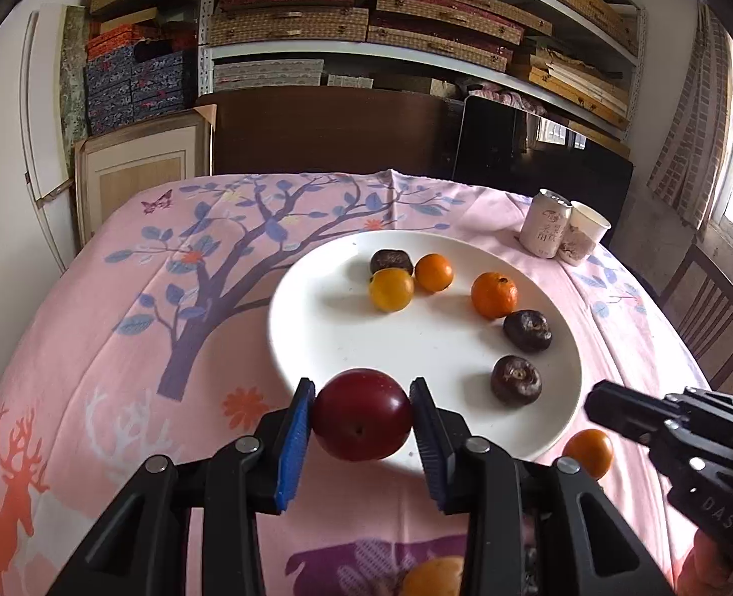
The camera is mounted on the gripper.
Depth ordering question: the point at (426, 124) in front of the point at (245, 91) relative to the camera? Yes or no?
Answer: No.
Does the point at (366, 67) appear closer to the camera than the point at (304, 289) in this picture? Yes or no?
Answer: No.
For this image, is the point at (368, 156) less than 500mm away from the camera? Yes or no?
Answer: No.
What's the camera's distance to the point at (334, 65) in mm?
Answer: 923
